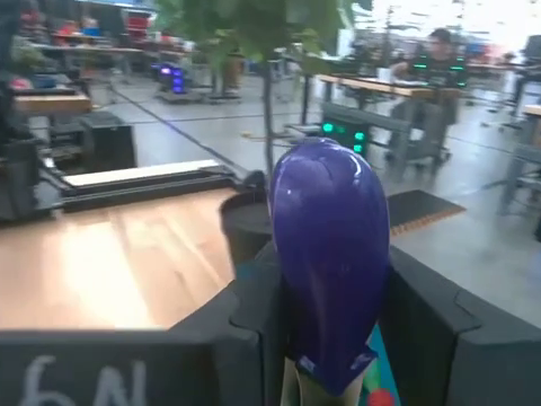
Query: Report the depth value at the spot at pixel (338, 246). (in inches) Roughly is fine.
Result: Around 3 in.
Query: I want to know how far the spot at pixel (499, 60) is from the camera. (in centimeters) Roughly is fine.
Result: It's roughly 439 cm from the lens.
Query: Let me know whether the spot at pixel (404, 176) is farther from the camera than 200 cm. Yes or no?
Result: Yes
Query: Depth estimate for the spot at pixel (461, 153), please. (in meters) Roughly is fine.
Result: The camera is 4.32 m from the spot at pixel (461, 153).
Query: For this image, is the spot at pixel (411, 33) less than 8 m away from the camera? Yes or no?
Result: Yes
